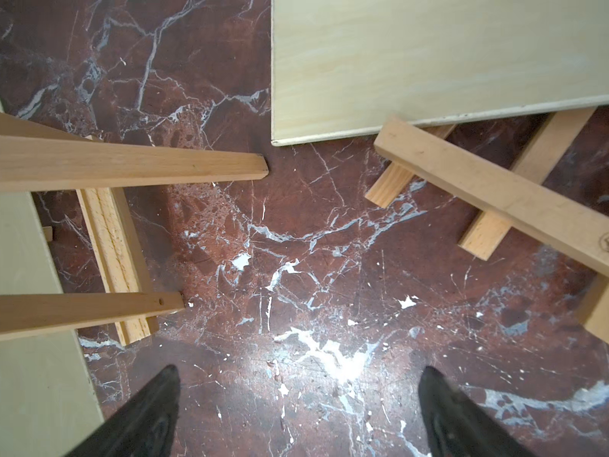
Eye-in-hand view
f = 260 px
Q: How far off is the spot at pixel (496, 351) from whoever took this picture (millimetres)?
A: 202 mm
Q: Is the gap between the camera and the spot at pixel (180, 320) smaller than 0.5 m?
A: yes
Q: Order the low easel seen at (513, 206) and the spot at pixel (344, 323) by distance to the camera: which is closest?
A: the low easel seen at (513, 206)
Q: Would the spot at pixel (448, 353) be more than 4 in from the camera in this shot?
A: yes
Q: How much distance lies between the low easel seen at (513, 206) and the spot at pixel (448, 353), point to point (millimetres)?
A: 121 mm
